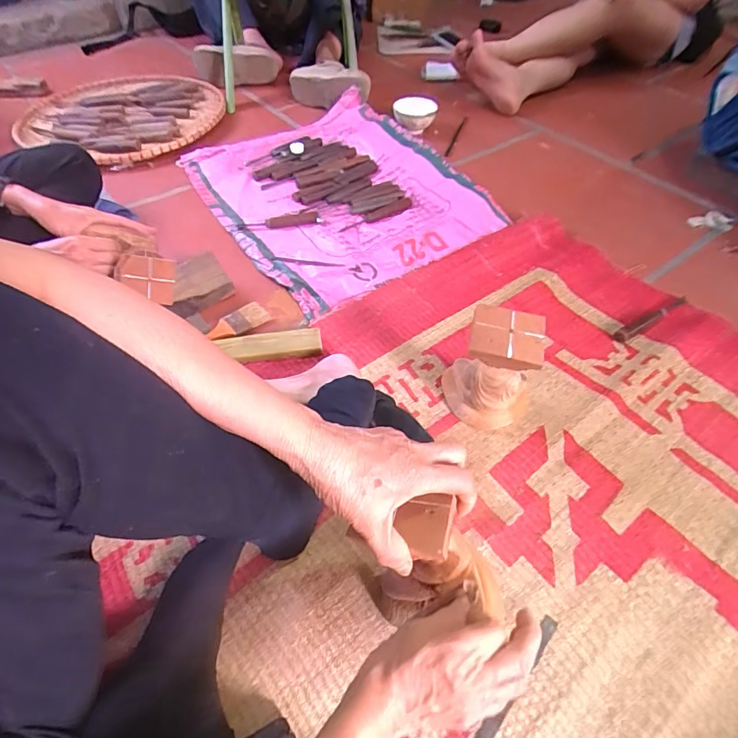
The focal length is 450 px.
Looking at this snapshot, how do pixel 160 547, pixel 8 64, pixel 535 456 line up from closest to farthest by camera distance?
pixel 160 547 → pixel 535 456 → pixel 8 64

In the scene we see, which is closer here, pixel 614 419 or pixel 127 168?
pixel 614 419

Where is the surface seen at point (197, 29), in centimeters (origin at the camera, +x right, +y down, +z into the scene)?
(-50.6, -100.0, 131.9)

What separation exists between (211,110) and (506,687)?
4.238ft

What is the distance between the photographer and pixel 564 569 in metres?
0.498

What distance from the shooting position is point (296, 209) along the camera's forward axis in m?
0.922

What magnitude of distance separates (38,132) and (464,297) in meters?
1.071

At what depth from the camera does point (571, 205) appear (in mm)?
922

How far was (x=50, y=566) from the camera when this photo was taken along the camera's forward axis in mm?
238

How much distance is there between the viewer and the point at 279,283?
2.509 ft

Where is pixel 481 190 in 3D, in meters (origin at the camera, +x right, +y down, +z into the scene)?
(0.222, -0.353, 0.887)

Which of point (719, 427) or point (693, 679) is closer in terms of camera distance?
point (693, 679)

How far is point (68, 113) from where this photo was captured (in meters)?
1.067

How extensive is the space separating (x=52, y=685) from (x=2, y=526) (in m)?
0.175

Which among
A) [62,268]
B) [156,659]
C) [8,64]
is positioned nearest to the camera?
[62,268]

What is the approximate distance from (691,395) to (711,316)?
0.166 m

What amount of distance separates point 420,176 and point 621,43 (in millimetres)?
808

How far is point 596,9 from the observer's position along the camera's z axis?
1.131 meters

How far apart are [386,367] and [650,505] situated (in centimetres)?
37.6

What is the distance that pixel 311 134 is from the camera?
1.089 m

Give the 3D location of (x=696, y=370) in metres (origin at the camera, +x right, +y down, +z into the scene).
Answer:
(0.480, 0.002, 0.657)

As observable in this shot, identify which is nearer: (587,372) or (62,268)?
(62,268)

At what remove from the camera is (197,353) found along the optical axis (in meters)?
0.303
